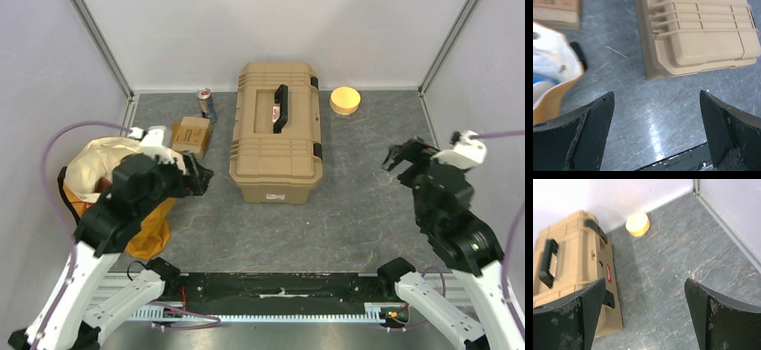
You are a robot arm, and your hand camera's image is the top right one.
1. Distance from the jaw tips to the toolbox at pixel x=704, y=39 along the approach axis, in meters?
About 0.148 m.
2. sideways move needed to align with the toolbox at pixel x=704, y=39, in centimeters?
It comes to 8.4 cm to the right.
